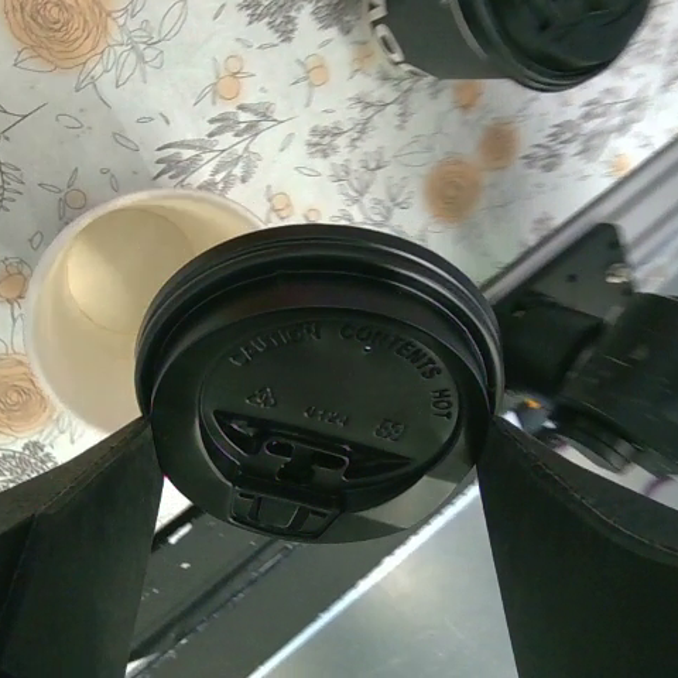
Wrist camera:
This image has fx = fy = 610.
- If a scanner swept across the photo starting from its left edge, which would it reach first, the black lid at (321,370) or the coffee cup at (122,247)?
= the coffee cup
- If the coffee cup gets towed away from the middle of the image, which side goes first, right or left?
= left
